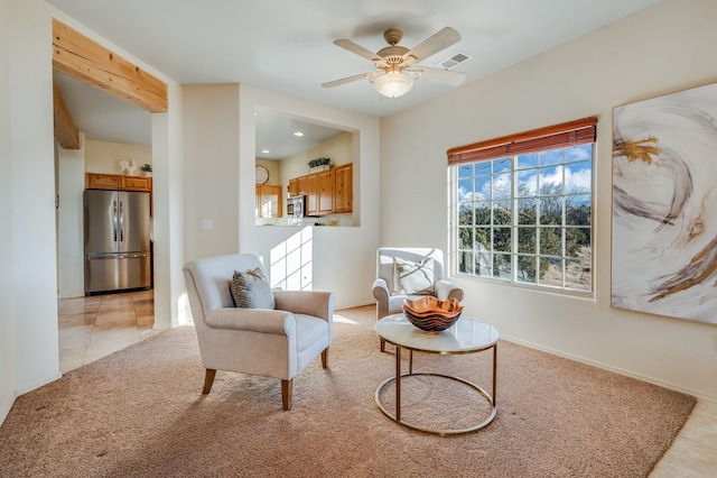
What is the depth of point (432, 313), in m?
2.061
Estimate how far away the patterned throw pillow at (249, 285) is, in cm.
231.8
